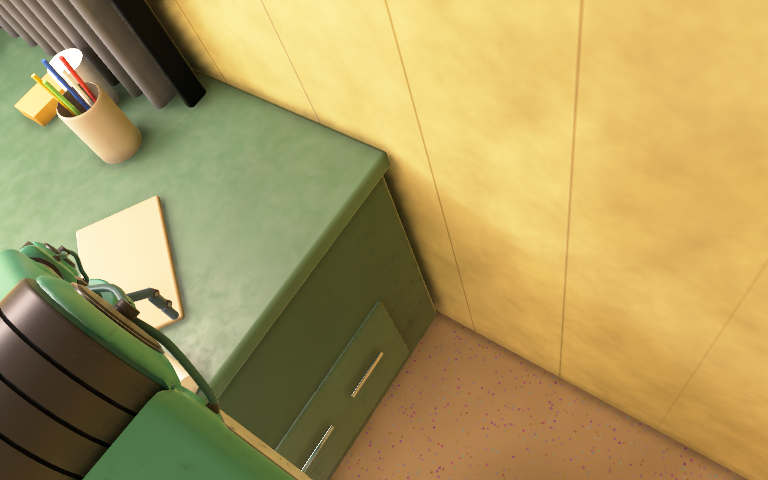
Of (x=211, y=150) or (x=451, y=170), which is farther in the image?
(x=211, y=150)

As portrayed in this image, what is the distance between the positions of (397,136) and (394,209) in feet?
0.897

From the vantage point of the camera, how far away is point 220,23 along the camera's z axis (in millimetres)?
1304

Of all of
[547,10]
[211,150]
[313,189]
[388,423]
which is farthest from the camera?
[388,423]

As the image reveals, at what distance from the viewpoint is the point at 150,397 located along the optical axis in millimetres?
378

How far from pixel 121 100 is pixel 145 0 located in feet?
1.188

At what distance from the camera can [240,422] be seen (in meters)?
1.317

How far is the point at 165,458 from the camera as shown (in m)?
0.369

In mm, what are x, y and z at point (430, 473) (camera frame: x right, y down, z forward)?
(139, 698, 1894)

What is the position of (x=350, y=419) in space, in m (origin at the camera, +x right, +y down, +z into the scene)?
(-0.095, 0.507, 1.790)

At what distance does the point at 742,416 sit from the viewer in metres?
1.391

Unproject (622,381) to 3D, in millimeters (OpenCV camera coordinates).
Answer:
(622, 369, 1653)

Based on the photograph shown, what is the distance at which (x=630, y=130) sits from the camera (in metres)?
0.845

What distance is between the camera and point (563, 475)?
1.812m

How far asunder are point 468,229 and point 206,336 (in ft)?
1.998

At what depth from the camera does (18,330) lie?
0.351 m

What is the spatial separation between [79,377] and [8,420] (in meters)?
0.039

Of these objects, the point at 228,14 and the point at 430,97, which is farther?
the point at 228,14

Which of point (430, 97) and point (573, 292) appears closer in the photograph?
point (430, 97)

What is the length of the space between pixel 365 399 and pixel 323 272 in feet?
2.045

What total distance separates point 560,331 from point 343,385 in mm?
576

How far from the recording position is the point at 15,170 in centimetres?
155.8

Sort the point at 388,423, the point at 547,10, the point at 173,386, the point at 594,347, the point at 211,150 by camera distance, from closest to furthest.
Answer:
the point at 173,386 → the point at 547,10 → the point at 211,150 → the point at 594,347 → the point at 388,423
